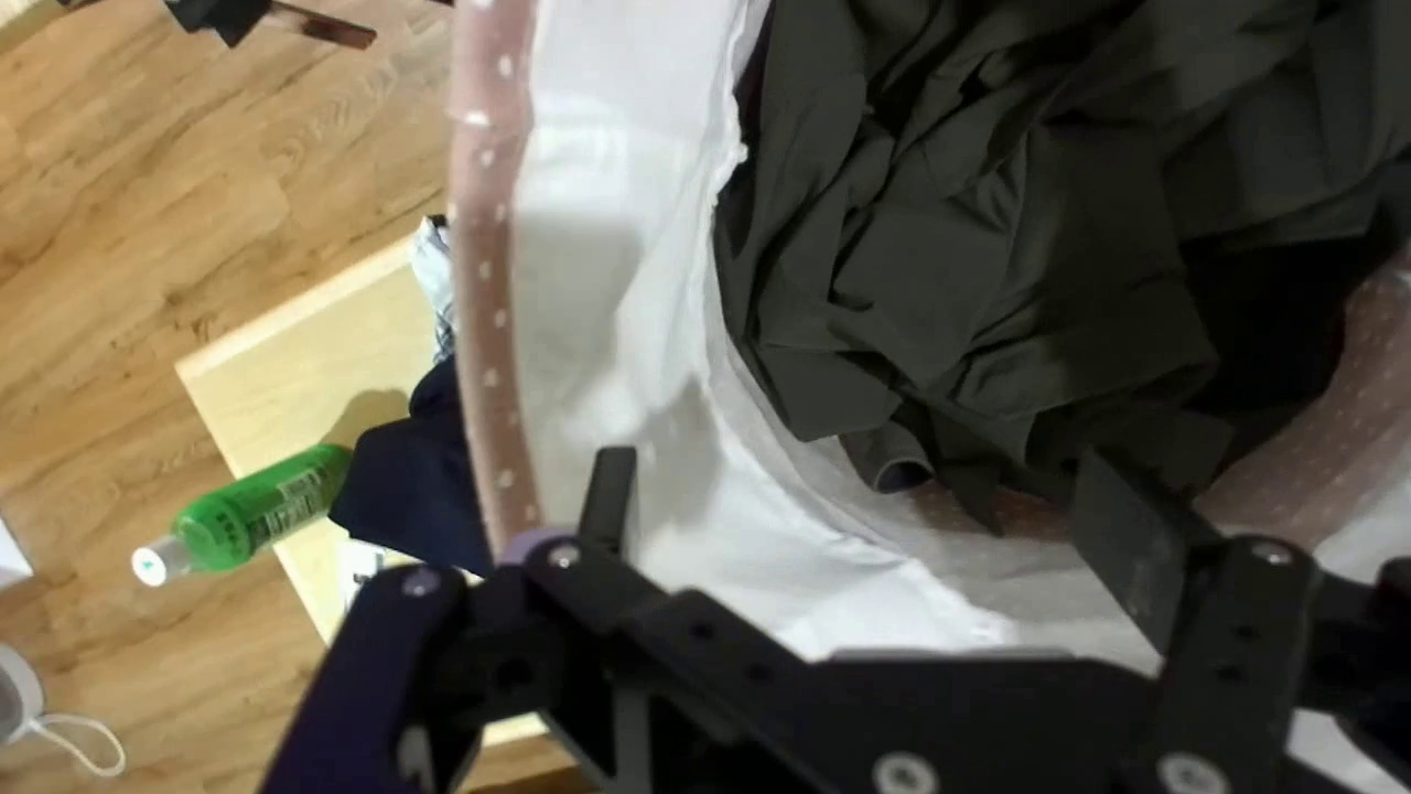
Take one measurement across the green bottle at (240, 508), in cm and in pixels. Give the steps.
True span ≈ 6.1 cm
Edges: (227, 484), (262, 549)
Span in pixels = sqrt((262 - 227)^2 + (549 - 484)^2) = 74 px
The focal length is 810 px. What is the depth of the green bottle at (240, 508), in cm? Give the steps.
Depth = focal length * true span / span in pixels = 810 * 6.1 / 74 = 66.8 cm
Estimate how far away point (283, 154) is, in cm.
125.9
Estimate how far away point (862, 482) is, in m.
0.484
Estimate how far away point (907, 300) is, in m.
0.419
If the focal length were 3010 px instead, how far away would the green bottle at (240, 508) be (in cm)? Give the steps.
Depth = focal length * true span / span in pixels = 3010 * 6.1 / 74 = 248.1 cm
